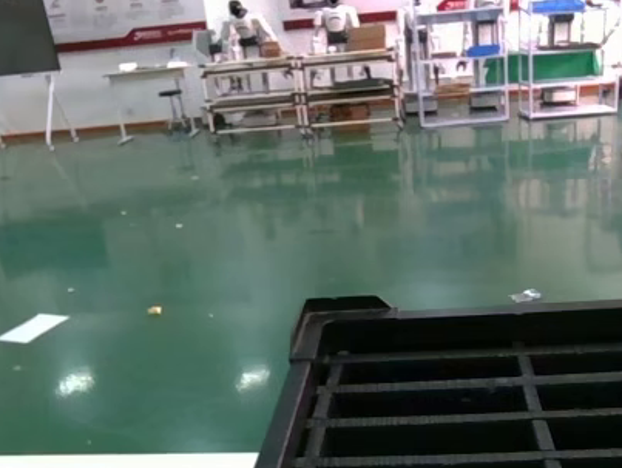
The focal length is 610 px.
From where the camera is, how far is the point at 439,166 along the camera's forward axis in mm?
4528

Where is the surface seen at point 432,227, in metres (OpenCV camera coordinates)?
(0.675, -0.032, 3.314)

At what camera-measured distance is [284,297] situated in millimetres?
2687

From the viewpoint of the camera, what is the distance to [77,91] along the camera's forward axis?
22.589 feet

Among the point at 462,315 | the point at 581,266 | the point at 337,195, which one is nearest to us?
the point at 462,315

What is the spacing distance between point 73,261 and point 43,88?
4.082 meters

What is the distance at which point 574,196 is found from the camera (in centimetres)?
353.9

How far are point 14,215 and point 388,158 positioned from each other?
9.112 feet

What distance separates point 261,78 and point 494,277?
4.131 meters

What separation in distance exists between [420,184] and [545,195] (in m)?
0.856

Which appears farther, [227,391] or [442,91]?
[442,91]

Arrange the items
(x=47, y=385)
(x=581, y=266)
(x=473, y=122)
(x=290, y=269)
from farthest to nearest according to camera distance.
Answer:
(x=473, y=122), (x=290, y=269), (x=581, y=266), (x=47, y=385)

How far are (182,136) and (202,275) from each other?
13.074ft

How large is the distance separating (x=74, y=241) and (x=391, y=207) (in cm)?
191.4

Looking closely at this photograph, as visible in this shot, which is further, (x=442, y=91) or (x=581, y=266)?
(x=442, y=91)

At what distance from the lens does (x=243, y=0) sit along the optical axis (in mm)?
6538

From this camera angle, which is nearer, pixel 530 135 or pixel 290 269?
pixel 290 269

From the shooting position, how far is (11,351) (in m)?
2.497

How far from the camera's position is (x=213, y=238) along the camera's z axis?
3.549 metres

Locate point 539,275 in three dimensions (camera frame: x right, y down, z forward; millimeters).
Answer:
(1010, 183, 2592)

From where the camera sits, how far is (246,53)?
628.1 cm

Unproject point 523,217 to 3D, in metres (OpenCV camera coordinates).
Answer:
(1.193, -0.095, 3.314)

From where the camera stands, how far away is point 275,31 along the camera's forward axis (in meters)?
6.586
